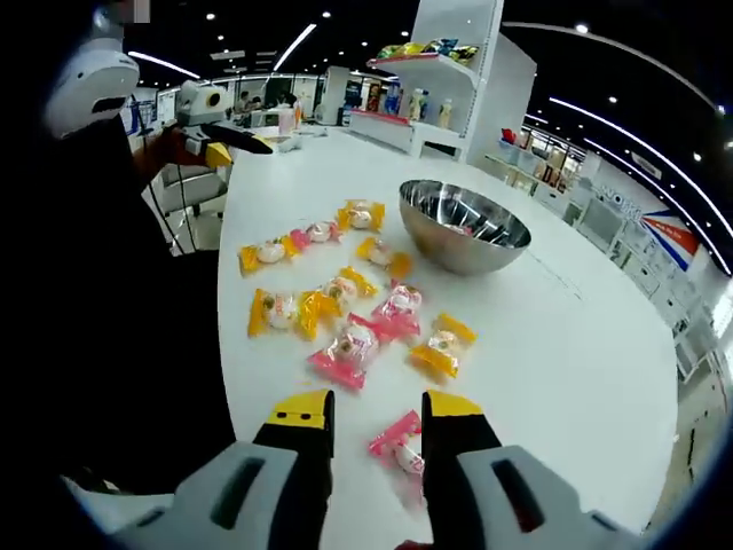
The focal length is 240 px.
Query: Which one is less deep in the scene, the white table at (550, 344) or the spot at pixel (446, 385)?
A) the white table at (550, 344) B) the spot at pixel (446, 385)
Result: B)
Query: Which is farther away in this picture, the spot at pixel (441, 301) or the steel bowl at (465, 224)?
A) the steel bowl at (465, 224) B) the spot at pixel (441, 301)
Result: A)
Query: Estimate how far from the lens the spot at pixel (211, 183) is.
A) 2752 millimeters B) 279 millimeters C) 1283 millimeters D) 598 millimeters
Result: C)
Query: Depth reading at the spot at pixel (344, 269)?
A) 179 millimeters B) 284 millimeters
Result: B)
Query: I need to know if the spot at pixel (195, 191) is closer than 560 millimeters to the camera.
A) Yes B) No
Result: B)
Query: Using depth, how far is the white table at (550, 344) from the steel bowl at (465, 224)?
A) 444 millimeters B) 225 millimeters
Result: B)
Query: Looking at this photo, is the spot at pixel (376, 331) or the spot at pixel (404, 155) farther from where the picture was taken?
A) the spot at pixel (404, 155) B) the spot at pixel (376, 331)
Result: A)
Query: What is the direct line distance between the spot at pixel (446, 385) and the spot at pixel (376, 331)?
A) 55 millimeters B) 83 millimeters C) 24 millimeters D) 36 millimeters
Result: B)
